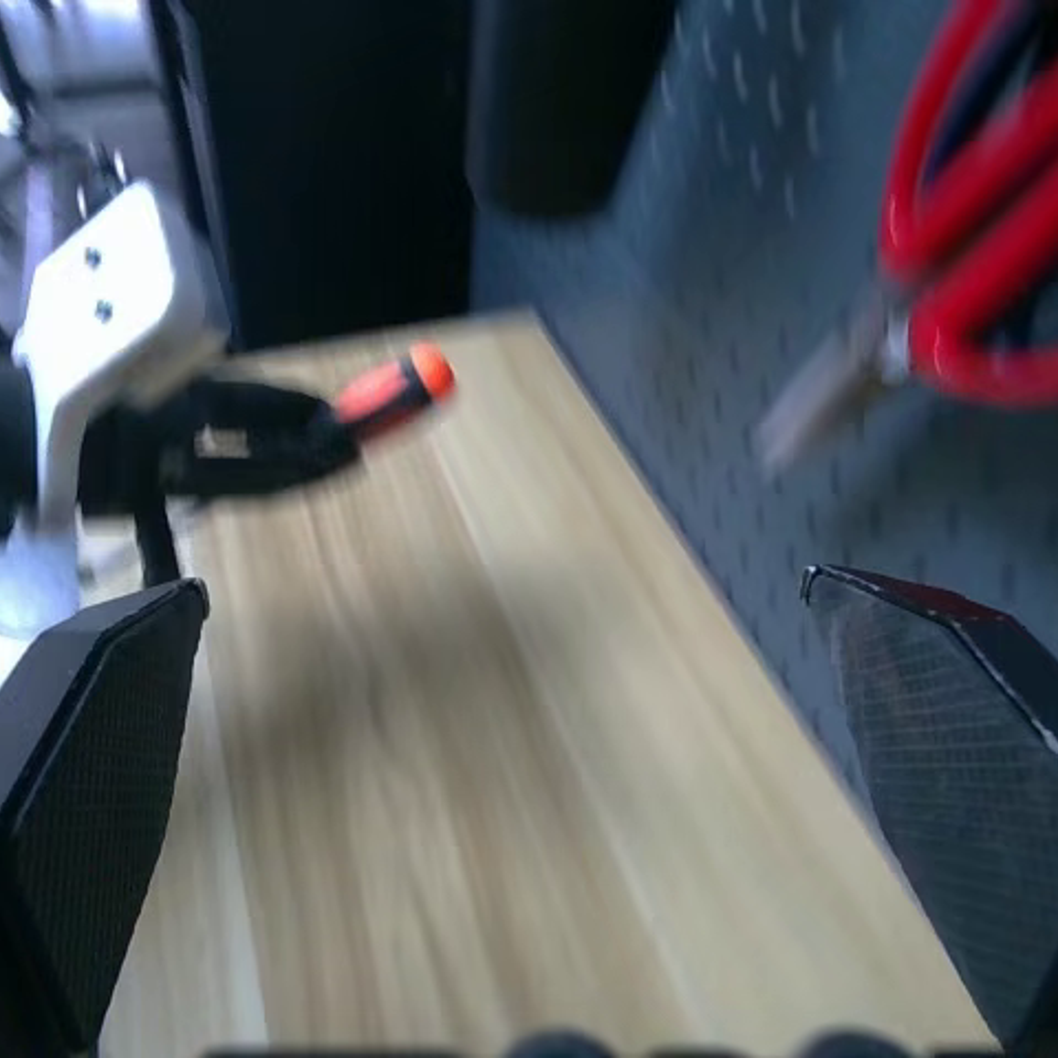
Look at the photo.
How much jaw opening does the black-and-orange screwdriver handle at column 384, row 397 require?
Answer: roughly 2.3 cm
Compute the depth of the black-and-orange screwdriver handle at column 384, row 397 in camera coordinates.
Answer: roughly 31.8 cm
